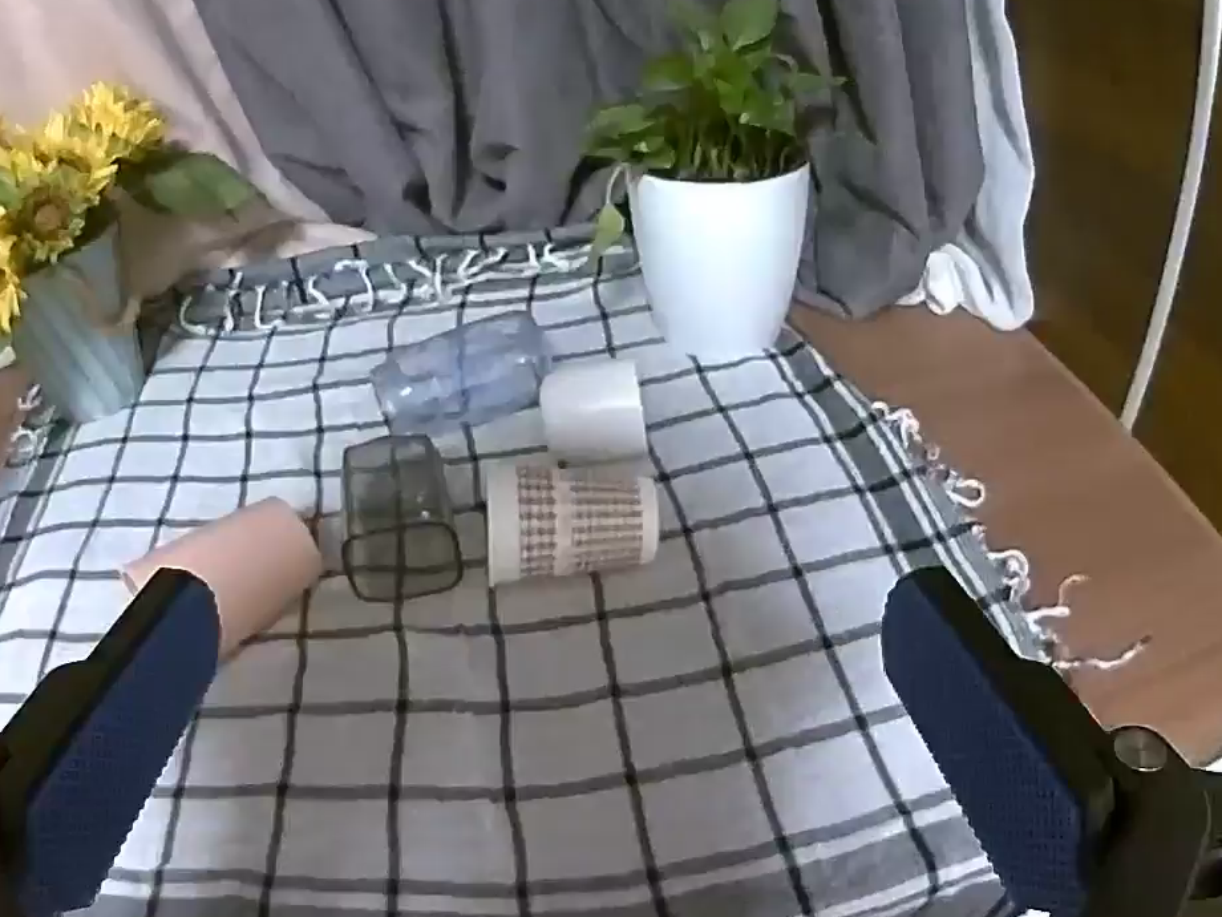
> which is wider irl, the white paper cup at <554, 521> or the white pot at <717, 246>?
The white pot
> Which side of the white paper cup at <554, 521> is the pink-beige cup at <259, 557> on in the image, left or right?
Left
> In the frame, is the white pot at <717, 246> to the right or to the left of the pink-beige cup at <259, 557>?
Right
